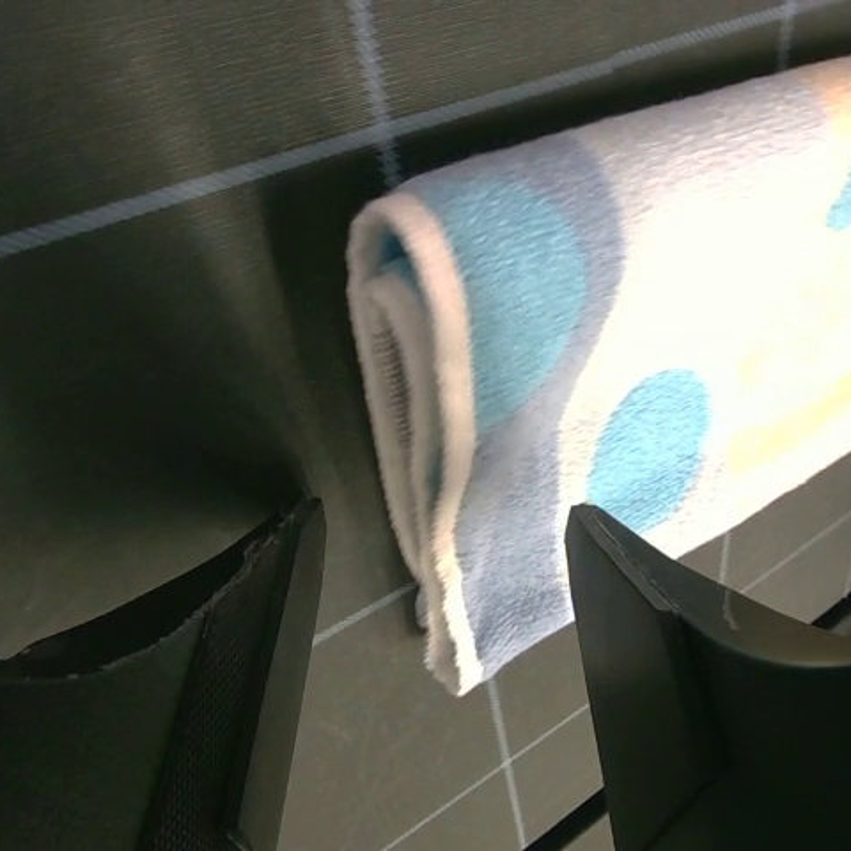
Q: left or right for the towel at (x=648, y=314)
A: Hmm, right.
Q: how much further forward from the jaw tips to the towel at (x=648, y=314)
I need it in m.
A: 0.032 m or so.
